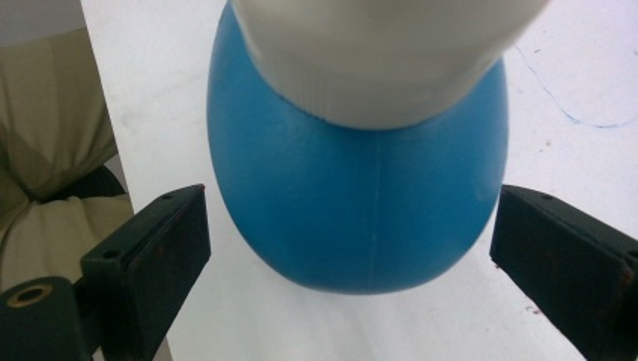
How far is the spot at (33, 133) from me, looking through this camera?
0.362 metres

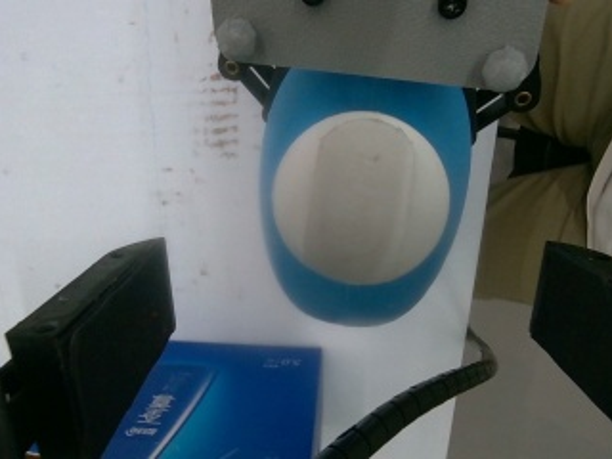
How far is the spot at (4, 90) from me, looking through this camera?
0.375 metres

